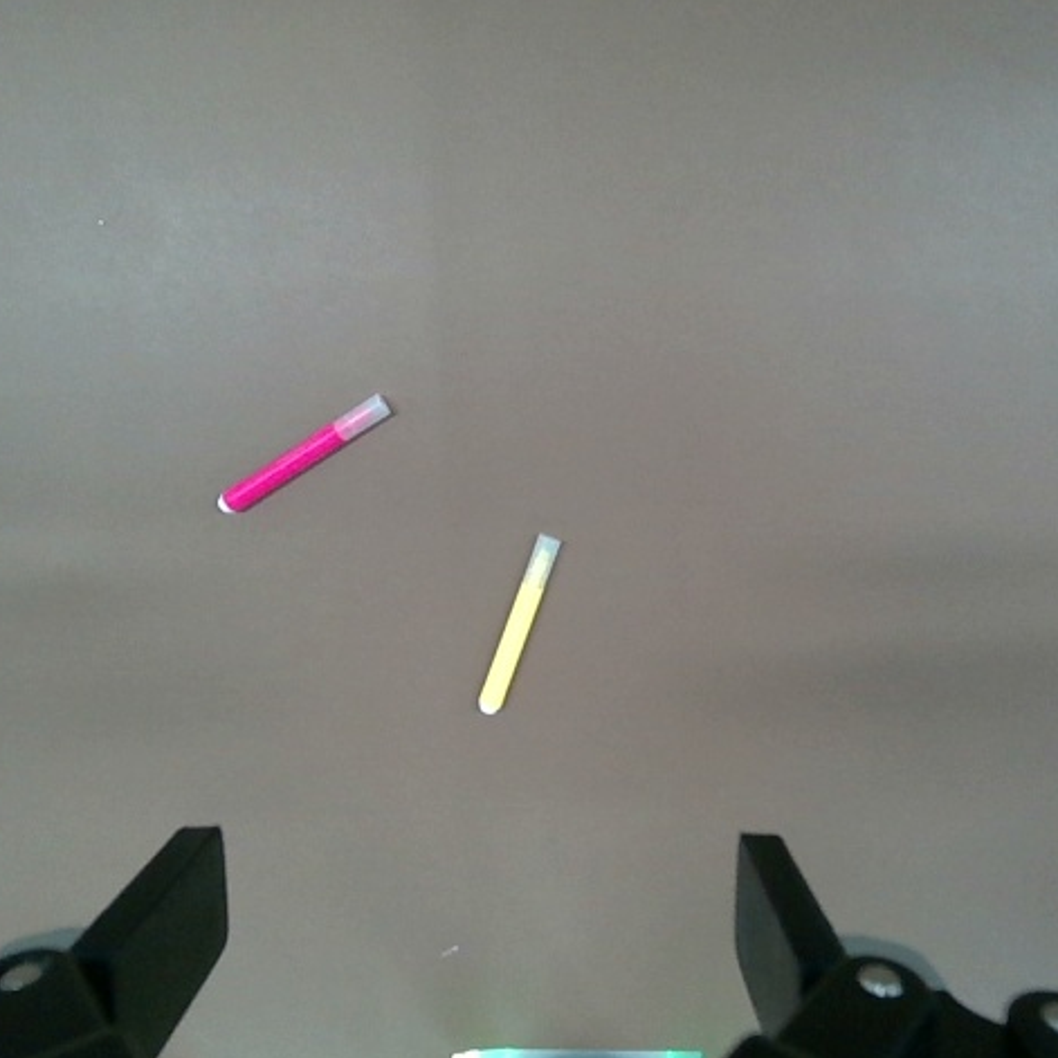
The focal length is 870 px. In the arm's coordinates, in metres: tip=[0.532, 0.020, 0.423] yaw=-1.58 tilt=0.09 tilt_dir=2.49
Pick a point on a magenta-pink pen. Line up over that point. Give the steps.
Magenta-pink pen: pixel (374, 409)
Where the gripper would land: (557, 507)
Offset right in the image: about -0.120 m
Offset up in the image: about 0.066 m
Image right, in the arm's axes = (cos(yaw), sin(yaw)) = (cos(-1.58), sin(-1.58)) = (-0.009, -1.000)
Image up, in the arm's axes = (-sin(yaw), cos(yaw)) = (1.000, -0.009)
Move = offset right * image right + offset up * image up = -0.120 * (-0.009, -1.000) + 0.066 * (1.000, -0.009) = (0.067, 0.119) m
Target = tip + move = (0.532, 0.020) + (0.067, 0.119) = (0.599, 0.139) m
Length of the move = sqrt(0.067^2 + 0.119^2) = 0.137 m
Lined up already (within 0.02 m)? 0.137 >= 0.02, so no
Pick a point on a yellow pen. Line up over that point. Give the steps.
Yellow pen: pixel (544, 555)
Where the gripper would land: (557, 507)
Offset right in the image: about -0.009 m
Offset up in the image: about -0.033 m
Image right, in the arm's axes = (cos(yaw), sin(yaw)) = (cos(-1.58), sin(-1.58)) = (-0.009, -1.000)
Image up, in the arm's axes = (-sin(yaw), cos(yaw)) = (1.000, -0.009)
Move = offset right * image right + offset up * image up = -0.009 * (-0.009, -1.000) + (-0.033) * (1.000, -0.009) = (-0.033, 0.009) m
Target = tip + move = (0.532, 0.020) + (-0.033, 0.009) = (0.499, 0.029) m
Length of the move = sqrt((-0.033)^2 + 0.009^2) = 0.034 m
Lined up already (within 0.02 m)? 0.034 >= 0.02, so no
